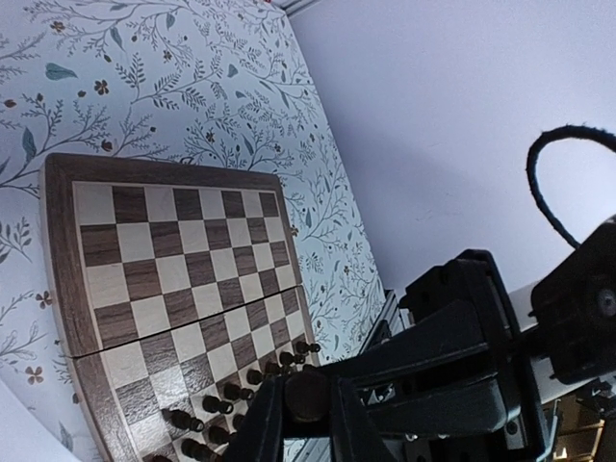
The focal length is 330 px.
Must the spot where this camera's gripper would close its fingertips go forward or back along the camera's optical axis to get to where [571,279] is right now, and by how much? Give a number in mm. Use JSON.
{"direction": "back", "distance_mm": 26}

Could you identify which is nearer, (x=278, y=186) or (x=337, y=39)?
(x=278, y=186)

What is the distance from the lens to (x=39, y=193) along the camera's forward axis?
0.607ft

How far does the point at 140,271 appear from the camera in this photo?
229 mm

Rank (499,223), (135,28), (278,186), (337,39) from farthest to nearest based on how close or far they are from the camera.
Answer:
(337,39) → (499,223) → (278,186) → (135,28)

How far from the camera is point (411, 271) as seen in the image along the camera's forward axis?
73.4 centimetres

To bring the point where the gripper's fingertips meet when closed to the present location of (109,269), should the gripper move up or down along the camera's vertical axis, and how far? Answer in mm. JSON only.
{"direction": "up", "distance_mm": 21}

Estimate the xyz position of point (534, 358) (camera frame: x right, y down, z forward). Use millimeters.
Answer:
(105, 60, 116)

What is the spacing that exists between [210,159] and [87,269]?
0.20 metres

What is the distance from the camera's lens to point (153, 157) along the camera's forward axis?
29.0 centimetres

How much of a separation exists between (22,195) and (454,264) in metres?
0.28

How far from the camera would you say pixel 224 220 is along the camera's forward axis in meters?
0.32

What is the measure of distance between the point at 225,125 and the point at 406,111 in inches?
16.40

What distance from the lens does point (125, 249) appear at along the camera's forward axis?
22.2cm

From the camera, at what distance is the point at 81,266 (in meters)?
0.19

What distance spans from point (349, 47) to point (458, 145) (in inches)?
12.58

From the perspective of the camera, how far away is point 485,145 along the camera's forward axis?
23.10 inches

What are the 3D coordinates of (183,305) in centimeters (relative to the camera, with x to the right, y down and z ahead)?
(-10.2, 6.6, 25.6)

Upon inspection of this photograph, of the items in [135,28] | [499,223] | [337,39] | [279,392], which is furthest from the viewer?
[337,39]

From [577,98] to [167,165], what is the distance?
720 mm

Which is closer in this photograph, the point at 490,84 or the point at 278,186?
the point at 278,186

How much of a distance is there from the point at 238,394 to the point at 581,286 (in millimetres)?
281

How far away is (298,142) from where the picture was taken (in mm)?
542

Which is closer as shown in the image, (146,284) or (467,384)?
(467,384)

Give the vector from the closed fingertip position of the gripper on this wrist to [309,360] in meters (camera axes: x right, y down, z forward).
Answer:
(0.005, 0.115, 0.292)

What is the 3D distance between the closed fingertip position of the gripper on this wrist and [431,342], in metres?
0.05

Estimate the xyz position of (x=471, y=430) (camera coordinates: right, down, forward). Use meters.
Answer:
(0.057, 0.070, 0.088)
